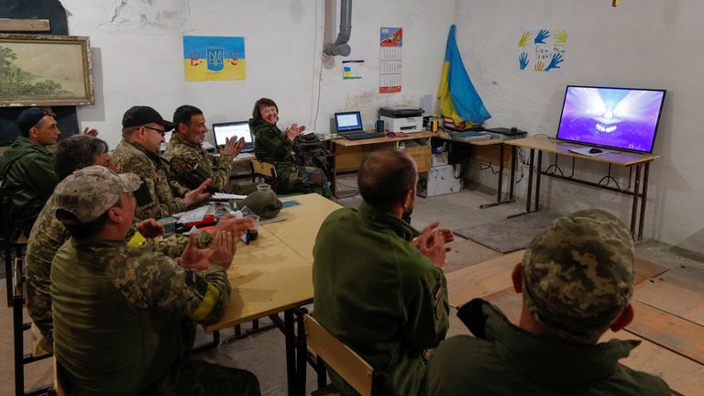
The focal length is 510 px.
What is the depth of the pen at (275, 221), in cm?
273.4
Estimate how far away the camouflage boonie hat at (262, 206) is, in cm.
274.6
